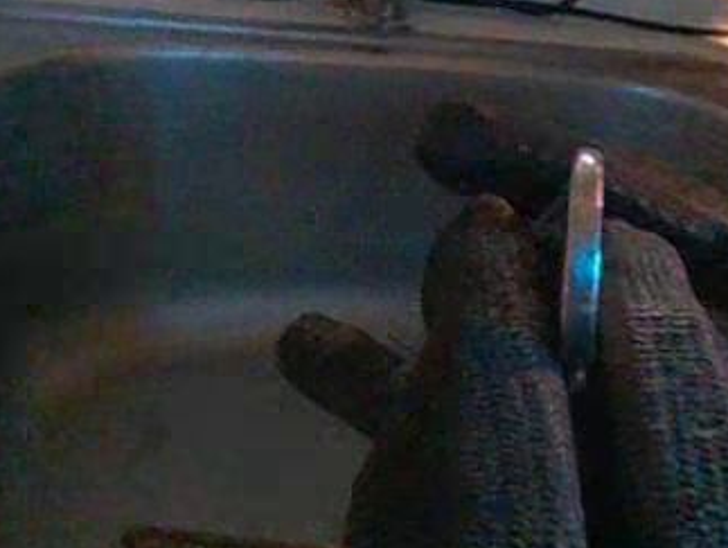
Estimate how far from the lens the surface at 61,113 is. 42.9cm
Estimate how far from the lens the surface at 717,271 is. 14.9cm
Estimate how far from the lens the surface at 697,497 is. 6.0cm
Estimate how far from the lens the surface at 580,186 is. 8.1cm
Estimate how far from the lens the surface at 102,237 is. 47.7cm
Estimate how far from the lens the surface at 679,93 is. 54.0cm
